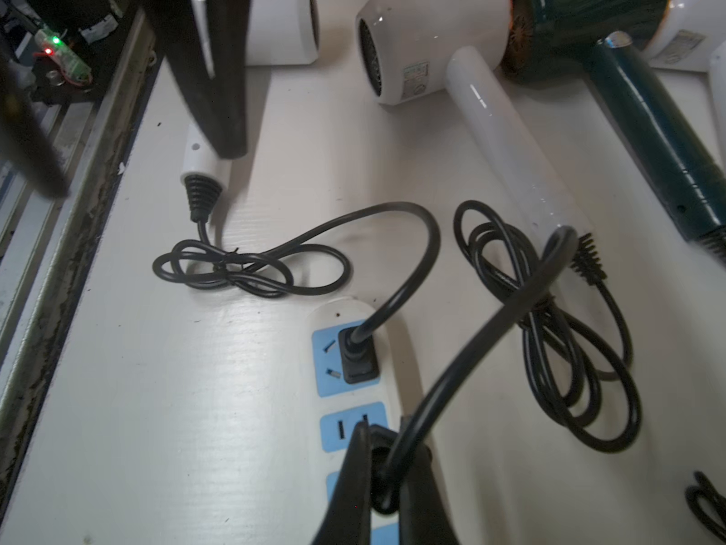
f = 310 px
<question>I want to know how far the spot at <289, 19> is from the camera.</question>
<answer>Its depth is about 25.0 cm.</answer>
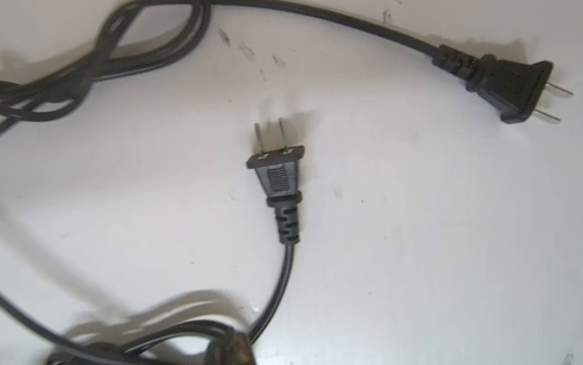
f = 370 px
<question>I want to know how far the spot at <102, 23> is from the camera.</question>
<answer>Its depth is about 18.1 cm.</answer>
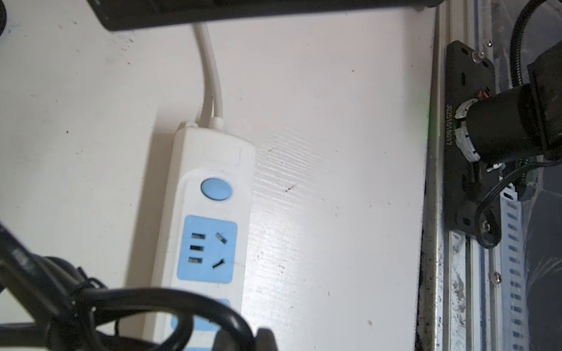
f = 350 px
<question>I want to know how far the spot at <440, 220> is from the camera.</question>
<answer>Its depth is about 35.2 cm.</answer>
